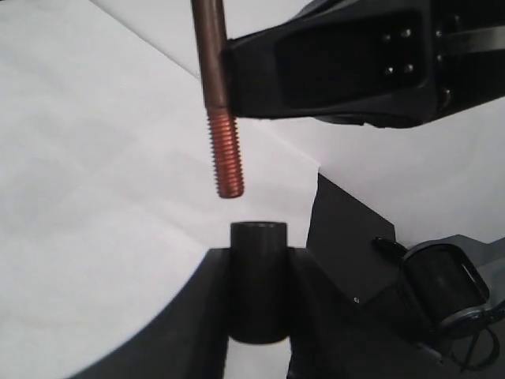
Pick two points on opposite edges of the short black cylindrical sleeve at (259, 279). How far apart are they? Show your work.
True size: about 3.2 cm
Opposite edges: (259, 222), (259, 343)
Apparent size = 343 - 222 = 121 px
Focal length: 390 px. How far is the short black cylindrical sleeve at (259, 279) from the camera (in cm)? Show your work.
Distance from the camera = focal length * true size / apparent size = 390 * 3.2 / 121 = 10.3 cm
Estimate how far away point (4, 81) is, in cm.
48.1
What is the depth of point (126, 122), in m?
0.549
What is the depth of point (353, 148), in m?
0.711
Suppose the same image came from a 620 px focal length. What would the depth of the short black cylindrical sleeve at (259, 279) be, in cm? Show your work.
Distance from the camera = focal length * true size / apparent size = 620 * 3.2 / 121 = 16.4 cm
